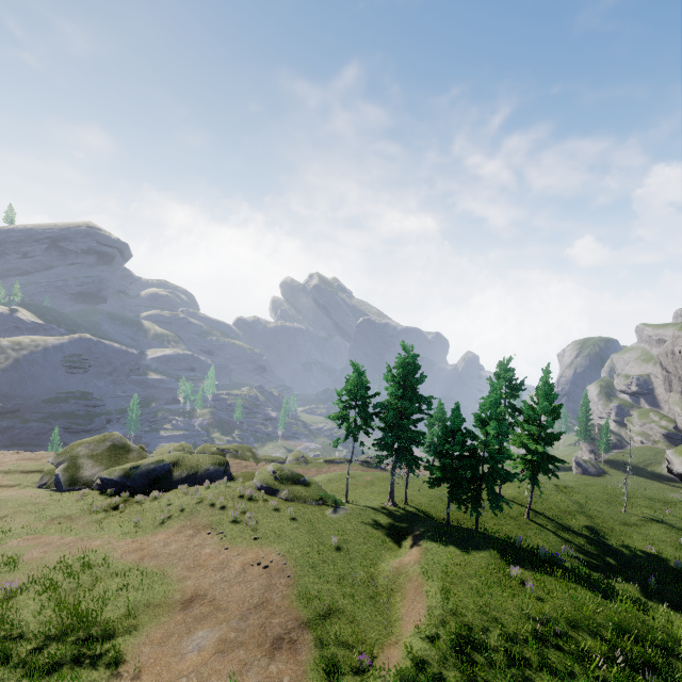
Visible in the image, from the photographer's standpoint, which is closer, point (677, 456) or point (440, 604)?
point (440, 604)

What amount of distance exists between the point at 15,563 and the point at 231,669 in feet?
53.4

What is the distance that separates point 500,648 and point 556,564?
8679 mm

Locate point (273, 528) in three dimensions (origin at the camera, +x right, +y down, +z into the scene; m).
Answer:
(-4.74, 13.10, 23.89)

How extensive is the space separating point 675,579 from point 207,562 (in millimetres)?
31419

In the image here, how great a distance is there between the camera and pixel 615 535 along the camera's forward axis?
94.8 ft

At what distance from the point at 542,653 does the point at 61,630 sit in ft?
66.6

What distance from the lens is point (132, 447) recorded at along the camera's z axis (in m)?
38.9

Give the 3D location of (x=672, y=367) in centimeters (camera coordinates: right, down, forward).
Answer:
(7173, 564, 7369)

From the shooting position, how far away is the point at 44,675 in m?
12.8

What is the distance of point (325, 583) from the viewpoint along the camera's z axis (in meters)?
18.9

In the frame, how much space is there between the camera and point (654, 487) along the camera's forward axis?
199 feet

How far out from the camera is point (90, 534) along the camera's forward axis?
24.9 m

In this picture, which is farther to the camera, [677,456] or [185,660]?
[677,456]

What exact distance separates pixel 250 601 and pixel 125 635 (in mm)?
5433

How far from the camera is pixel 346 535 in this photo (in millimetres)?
23562

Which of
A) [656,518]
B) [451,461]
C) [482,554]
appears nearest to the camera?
[482,554]

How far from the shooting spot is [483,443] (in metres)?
23.5

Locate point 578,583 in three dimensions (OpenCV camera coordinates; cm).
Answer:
(1270, 1299, 1827)

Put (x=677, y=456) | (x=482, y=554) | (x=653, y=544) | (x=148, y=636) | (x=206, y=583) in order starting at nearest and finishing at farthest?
(x=148, y=636), (x=206, y=583), (x=482, y=554), (x=653, y=544), (x=677, y=456)

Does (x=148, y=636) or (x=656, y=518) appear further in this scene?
(x=656, y=518)

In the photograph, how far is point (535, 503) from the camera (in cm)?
3250

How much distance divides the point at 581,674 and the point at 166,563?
21073 millimetres
